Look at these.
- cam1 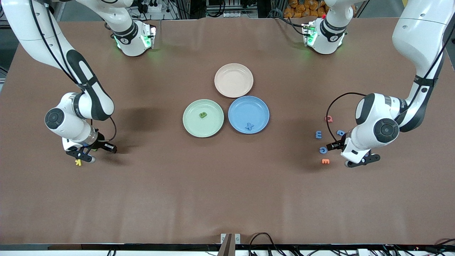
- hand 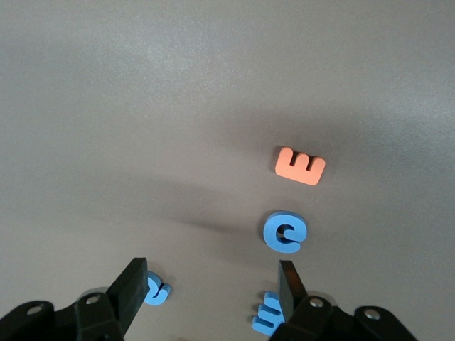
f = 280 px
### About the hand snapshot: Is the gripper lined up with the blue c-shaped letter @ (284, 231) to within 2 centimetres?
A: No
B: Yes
A

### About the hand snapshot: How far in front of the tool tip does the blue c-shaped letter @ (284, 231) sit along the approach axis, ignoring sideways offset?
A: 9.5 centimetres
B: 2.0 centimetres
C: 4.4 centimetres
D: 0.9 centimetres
C

